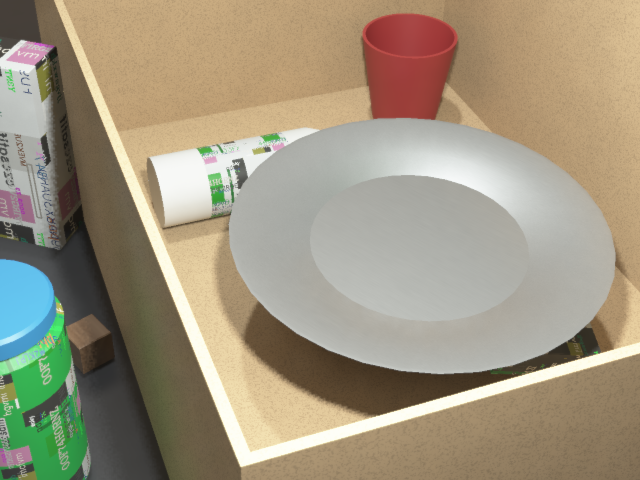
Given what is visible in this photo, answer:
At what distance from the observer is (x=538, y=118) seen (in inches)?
36.04

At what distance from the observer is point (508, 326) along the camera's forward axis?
659 millimetres

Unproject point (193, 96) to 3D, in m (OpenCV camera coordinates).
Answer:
(-0.122, -0.138, 1.001)

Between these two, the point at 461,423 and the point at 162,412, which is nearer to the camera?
the point at 461,423

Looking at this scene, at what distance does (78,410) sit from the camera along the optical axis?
641mm

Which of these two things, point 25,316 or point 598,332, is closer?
point 25,316

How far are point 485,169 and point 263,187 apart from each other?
0.169 meters

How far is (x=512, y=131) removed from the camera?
0.965 metres

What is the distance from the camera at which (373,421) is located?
430 millimetres

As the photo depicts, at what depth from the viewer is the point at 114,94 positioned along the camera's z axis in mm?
969

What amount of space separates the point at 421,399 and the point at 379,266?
0.102 meters

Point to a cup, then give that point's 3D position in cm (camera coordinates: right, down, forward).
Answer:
(406, 75), at (7.9, -15.0, 95.0)

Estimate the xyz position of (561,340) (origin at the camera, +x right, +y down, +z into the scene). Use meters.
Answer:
(0.149, 0.062, 0.643)

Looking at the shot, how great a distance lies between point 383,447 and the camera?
0.437 meters

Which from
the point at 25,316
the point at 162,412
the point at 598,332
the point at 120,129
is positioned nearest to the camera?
the point at 25,316

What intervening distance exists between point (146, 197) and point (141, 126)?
0.115m

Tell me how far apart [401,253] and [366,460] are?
0.293 m

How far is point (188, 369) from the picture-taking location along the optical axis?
490mm
